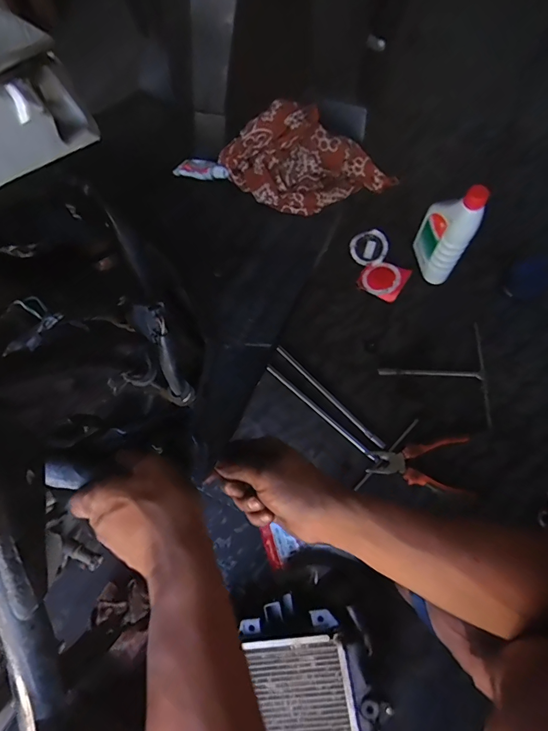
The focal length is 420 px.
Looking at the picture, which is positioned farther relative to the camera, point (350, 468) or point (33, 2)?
point (33, 2)

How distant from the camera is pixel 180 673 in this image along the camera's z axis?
0.22m

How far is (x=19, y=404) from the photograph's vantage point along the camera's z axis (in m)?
0.19

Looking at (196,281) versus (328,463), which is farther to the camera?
(328,463)

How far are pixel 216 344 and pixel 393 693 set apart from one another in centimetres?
52.4

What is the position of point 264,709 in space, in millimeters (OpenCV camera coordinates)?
(-11, 401, 486)

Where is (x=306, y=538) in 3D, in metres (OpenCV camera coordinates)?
(0.029, 0.158, 0.380)

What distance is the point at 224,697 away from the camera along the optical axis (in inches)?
8.69

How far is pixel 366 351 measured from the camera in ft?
2.30

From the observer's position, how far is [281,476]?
14.39 inches

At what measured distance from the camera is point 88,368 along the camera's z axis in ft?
0.74

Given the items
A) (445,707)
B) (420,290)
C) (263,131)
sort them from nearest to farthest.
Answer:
1. (263,131)
2. (445,707)
3. (420,290)

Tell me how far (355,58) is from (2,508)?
52.7 centimetres

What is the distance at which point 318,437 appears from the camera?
0.66m

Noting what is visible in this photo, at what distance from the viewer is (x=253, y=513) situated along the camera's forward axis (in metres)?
0.41

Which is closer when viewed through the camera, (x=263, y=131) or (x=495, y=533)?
(x=495, y=533)

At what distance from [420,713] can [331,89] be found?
784 mm

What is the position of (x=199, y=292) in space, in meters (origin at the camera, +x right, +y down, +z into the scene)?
(-0.071, -0.069, 0.396)

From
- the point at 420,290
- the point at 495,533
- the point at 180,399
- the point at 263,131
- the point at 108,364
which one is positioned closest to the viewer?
the point at 108,364

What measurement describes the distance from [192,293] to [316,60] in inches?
12.74

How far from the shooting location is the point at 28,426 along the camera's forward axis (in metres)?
0.19

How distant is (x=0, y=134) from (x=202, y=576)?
243mm

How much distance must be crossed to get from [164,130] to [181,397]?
405mm
